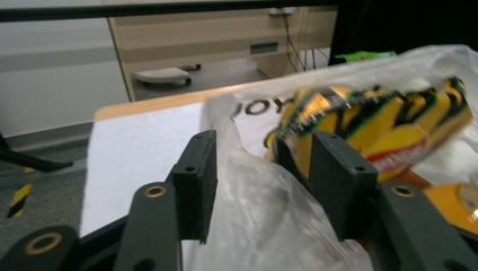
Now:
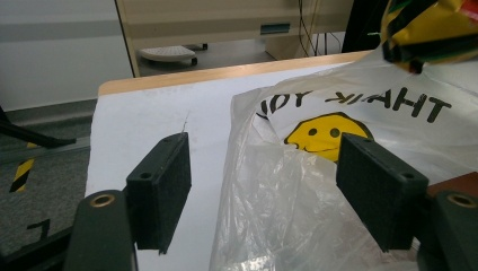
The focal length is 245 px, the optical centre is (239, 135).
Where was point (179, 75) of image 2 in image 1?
[170, 98]
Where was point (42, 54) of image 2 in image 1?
[40, 82]
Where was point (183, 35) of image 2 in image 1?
[176, 58]
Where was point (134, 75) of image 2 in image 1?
[130, 97]
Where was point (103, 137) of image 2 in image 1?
[99, 159]
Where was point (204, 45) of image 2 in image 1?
[198, 66]
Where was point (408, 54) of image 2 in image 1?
moved
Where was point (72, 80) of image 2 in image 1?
[70, 105]
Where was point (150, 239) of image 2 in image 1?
on the gripper
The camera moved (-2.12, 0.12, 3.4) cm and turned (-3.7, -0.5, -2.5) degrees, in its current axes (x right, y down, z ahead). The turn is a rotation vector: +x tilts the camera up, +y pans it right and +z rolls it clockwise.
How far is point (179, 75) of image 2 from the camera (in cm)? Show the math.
Match in image 1: (170, 98)
Lens distortion: small
With the camera's turn undone = (170, 98) rotated by (3.7, 0.5, 2.5) degrees = (174, 79)
Disparity in x = 174 − 179 = -5 px, too small to triangulate
Depth by eye ≈ 51.0 cm
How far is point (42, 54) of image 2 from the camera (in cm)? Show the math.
Match in image 1: (40, 82)
Lens distortion: small
With the camera's turn undone = (40, 82) rotated by (3.7, 0.5, 2.5) degrees = (43, 57)
Disparity in y = 57 − 54 = 3 px, too small to triangulate
Depth by eye ≈ 112.6 cm
